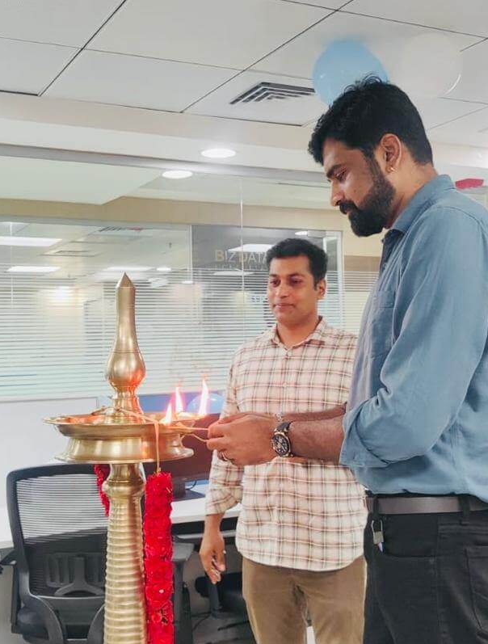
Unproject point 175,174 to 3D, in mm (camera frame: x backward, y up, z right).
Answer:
(-4205, 782, -366)

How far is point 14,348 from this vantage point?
3700 mm

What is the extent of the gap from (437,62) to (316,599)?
6.66ft

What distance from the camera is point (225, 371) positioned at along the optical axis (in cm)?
447

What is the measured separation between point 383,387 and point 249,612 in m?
1.09

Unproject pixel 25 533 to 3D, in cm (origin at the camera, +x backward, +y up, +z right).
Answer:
(-238, -67, -69)

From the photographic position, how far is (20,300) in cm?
373

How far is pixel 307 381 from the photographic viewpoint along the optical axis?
6.71 feet

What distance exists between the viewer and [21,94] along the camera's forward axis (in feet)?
10.9

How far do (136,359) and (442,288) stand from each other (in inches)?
21.8

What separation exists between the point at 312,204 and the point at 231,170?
708 mm

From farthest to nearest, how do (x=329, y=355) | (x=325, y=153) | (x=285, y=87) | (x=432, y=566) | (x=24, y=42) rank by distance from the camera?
(x=285, y=87) → (x=24, y=42) → (x=329, y=355) → (x=325, y=153) → (x=432, y=566)

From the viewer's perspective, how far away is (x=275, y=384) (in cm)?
208

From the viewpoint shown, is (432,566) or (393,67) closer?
(432,566)

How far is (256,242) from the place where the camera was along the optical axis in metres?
4.54

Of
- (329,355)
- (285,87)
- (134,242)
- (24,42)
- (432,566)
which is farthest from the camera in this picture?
(134,242)

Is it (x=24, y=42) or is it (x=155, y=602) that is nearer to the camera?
(x=155, y=602)

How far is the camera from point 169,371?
4.24m

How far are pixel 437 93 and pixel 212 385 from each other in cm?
197

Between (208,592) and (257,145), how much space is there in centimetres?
214

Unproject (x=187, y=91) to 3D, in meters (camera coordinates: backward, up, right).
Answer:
(-3.36, 0.96, -0.24)

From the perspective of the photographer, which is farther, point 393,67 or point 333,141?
point 393,67

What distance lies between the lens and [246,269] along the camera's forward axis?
4.50 meters
